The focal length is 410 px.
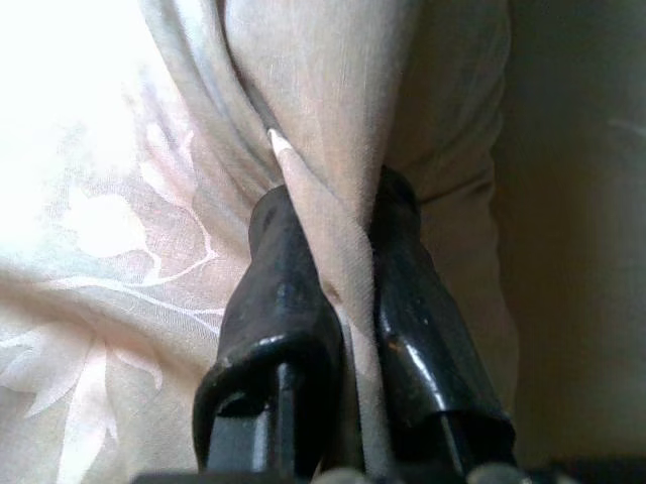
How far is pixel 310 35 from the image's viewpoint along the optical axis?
0.071m

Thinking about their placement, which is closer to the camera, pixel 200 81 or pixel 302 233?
pixel 302 233

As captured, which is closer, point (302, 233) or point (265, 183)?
point (302, 233)

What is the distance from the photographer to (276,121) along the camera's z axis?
0.080 metres

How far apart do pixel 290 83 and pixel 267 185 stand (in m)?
0.024

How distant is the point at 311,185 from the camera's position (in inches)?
2.42

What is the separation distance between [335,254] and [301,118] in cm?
2.7

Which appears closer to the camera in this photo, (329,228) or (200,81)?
(329,228)

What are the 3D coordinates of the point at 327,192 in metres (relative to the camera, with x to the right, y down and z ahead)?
(0.001, -0.007, 0.061)

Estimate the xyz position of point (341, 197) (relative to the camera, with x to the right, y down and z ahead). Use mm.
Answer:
(3, -6, 63)

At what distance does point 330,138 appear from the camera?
0.066 metres

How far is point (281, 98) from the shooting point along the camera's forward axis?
77mm

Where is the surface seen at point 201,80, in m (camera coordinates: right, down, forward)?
(-0.027, -0.036, 0.092)

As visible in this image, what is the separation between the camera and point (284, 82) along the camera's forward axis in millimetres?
77

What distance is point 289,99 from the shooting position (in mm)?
75

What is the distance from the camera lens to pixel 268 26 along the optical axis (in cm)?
7.9

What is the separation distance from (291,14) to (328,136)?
0.026 metres

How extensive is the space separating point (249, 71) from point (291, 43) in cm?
1.3

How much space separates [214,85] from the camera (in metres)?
0.090

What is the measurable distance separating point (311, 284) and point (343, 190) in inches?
0.65
